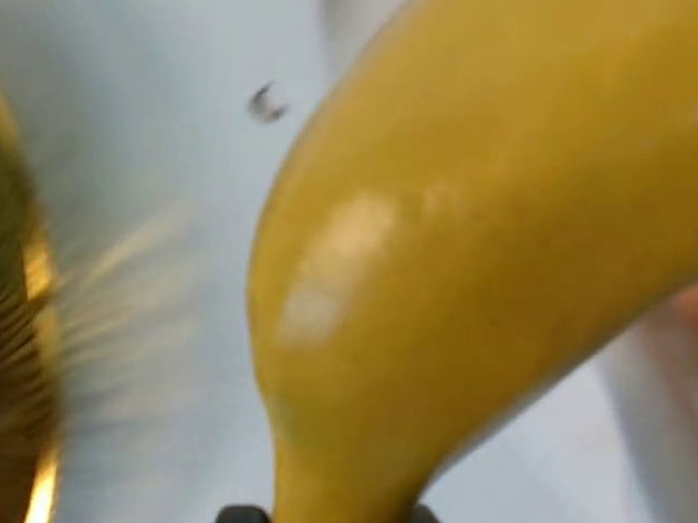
### Locate the yellow banana and estimate the distance from the camera (cm). It may not be in the frame, in which case answer "unknown".
555,180, 7.2 cm

### Which object lies further away from the lens, the point at 355,230 or the point at 131,175?
point at 131,175

### What's the z-distance of the point at 149,512 from the camera (cm)? Leave out the unit.
25.6

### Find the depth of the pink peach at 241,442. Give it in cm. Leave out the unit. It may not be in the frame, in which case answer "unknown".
unknown

